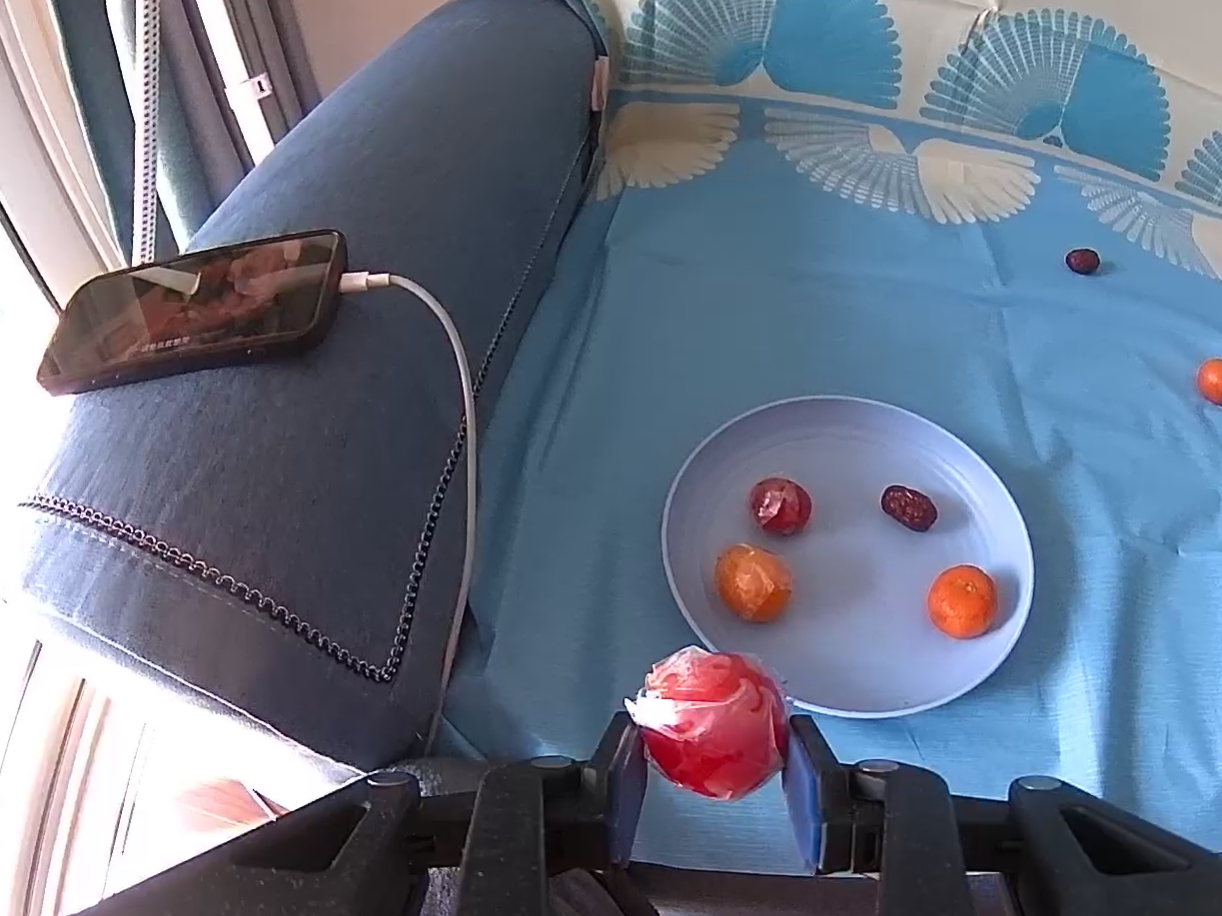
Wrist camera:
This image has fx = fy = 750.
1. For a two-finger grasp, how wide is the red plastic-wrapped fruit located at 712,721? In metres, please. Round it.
0.03 m.
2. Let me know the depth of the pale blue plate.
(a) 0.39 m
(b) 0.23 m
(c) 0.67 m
(a)
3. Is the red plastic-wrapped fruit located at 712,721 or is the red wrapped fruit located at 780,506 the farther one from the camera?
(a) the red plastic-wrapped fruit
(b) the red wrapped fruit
(b)
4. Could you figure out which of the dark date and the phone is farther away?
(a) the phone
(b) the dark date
(b)
